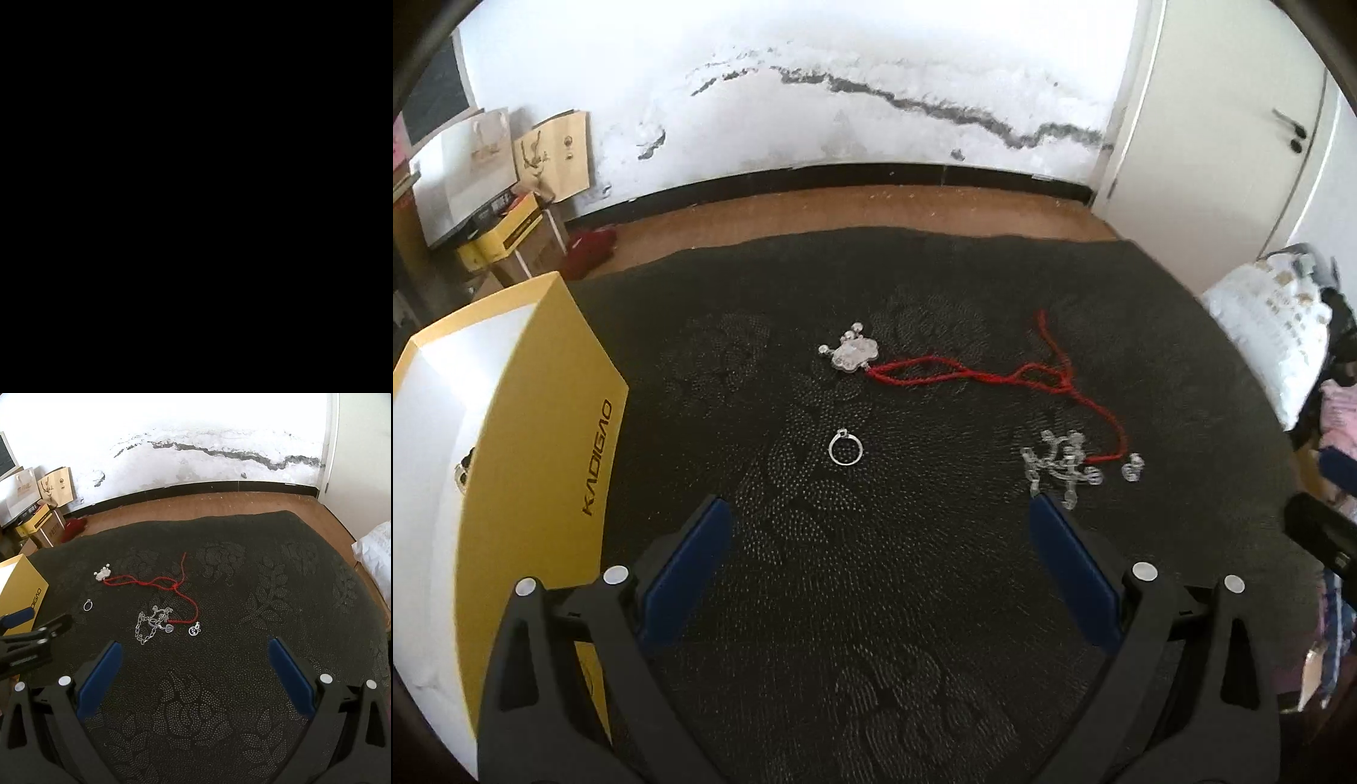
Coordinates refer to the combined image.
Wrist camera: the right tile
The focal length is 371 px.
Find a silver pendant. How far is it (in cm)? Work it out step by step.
Pixel: (852, 354)
Edge pixels: (831, 365), (869, 338)
Span in pixels = √((869 - 831)² + (365 - 338)²) = 47 px
Actual span ≈ 3.3 cm
Depth = focal length · actual span / span in pixels = 371 · 3.3 / 47 = 26.0 cm
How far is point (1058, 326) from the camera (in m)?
0.286
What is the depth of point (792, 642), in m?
0.147
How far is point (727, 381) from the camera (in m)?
0.233
